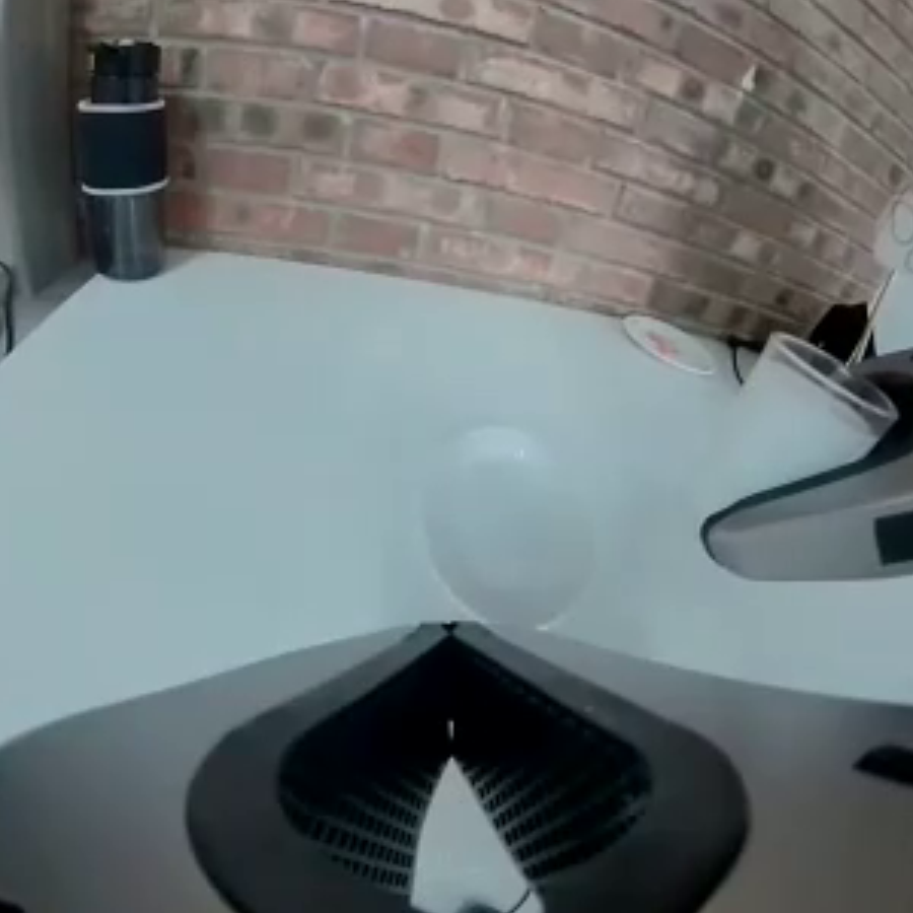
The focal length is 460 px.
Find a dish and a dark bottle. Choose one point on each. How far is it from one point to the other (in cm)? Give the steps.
Dish: at (506, 528), depth ≈ 29.8 cm
Dark bottle: at (123, 156), depth ≈ 36.2 cm
Gap across the image ≈ 48.6 cm
Depth gap = 36.2 − 29.8 = 6.4 cm
Straight-line distance = √(gap across the image² + depth gap²) = √(48.6² + 6.4²) = 49.0 cm
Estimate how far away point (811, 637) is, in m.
0.276
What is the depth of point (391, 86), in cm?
45.9
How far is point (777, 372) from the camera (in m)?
0.140
